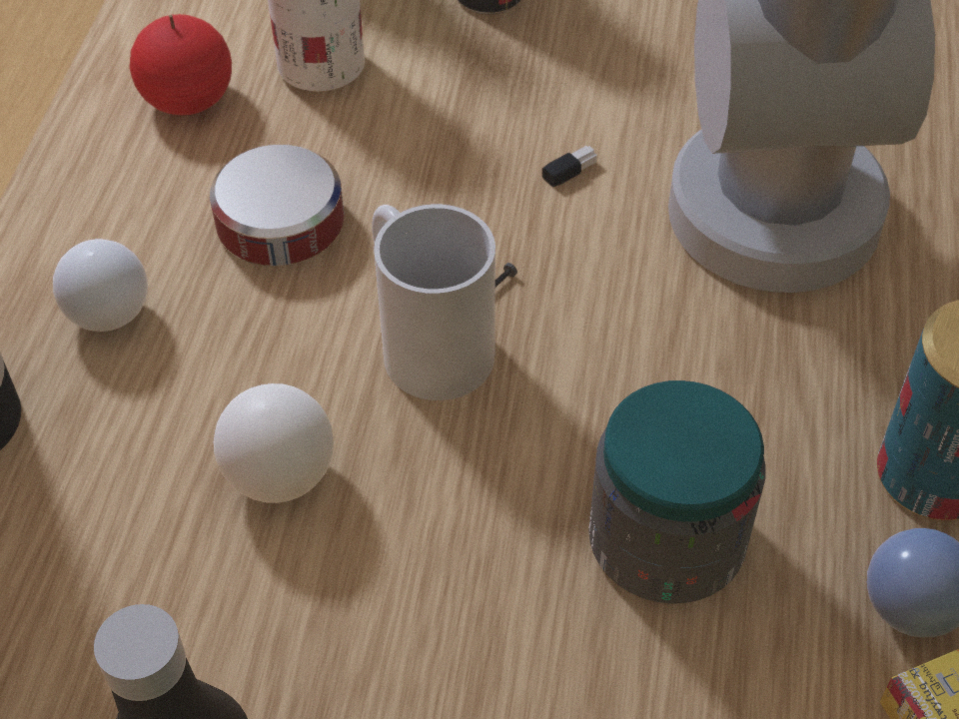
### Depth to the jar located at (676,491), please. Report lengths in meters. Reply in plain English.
That's 0.725 m.

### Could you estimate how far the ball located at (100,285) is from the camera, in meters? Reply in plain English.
About 0.874 m from the camera.

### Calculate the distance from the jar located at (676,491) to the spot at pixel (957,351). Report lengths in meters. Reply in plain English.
Roughly 0.163 m.

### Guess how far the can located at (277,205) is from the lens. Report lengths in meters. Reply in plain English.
Close to 0.935 m.

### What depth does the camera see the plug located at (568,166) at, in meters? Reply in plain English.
Roughly 0.990 m.

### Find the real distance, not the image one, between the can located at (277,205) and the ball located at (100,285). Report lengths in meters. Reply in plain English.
My estimate is 0.127 m.

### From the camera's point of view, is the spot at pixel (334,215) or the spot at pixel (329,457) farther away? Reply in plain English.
The more distant is the spot at pixel (334,215).

